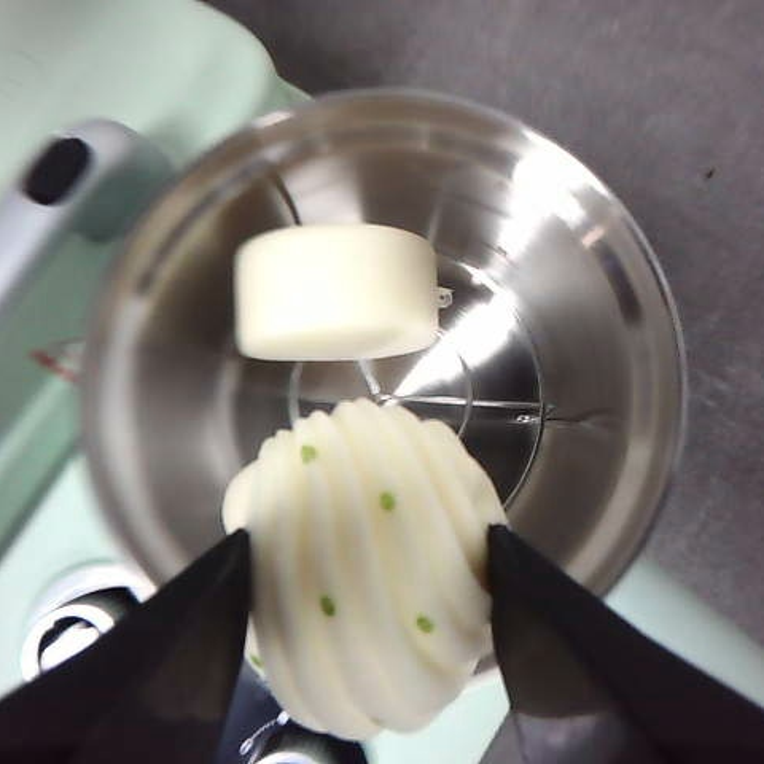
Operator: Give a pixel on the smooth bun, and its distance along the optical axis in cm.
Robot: column 333, row 292, 20.1 cm
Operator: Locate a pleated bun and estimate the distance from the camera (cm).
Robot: column 366, row 557, 11.1 cm
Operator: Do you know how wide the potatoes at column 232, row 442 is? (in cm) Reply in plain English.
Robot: No potatoes in view, so I can't say.
